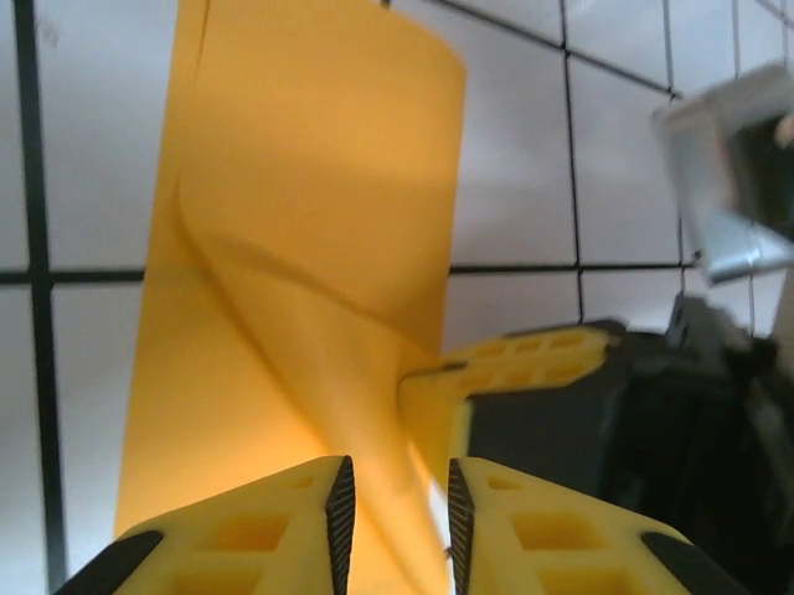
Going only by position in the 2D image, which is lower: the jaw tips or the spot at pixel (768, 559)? the spot at pixel (768, 559)
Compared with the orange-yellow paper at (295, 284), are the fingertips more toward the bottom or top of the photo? bottom
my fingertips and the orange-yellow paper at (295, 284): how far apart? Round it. 0.07 m
